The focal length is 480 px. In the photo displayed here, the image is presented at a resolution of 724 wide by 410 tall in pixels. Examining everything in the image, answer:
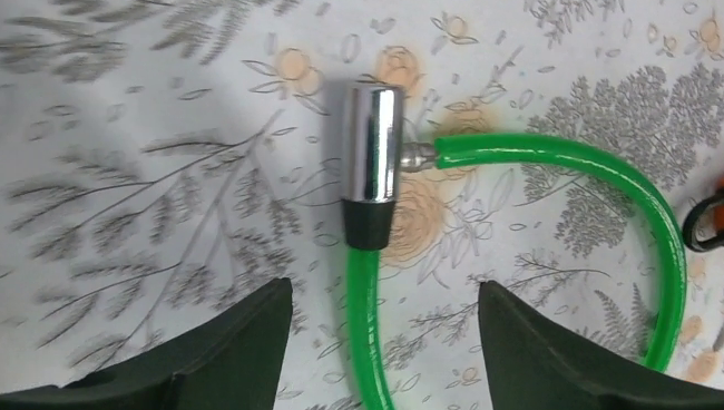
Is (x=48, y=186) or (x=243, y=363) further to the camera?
(x=48, y=186)

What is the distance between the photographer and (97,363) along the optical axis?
170 mm

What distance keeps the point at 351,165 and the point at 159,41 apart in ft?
0.231

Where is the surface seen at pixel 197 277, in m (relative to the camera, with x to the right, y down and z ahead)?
(-0.058, 0.026, 0.174)

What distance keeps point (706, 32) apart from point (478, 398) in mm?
212

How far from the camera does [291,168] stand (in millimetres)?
175

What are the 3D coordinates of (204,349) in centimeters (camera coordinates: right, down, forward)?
(-2.9, 2.7, 9.0)

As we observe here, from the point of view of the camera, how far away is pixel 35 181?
0.150 metres

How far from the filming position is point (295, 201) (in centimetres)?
17.9

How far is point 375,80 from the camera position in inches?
6.96

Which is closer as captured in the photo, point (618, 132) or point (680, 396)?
point (680, 396)

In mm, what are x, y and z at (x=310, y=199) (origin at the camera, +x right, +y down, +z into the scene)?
(-19, -2, 180)

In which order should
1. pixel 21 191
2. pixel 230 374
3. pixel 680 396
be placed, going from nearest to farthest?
pixel 680 396 < pixel 230 374 < pixel 21 191

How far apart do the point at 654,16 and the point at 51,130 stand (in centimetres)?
24.1

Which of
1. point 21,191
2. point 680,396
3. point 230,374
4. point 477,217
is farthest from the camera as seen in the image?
point 477,217

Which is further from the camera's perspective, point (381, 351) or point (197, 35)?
point (381, 351)

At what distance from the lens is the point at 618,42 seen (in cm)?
20.8

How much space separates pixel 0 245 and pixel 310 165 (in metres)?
0.099

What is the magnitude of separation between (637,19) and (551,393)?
194 millimetres

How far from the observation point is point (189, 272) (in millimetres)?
173

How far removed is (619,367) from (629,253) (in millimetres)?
195

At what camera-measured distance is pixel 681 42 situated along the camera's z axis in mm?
220

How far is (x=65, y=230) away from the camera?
0.513 feet
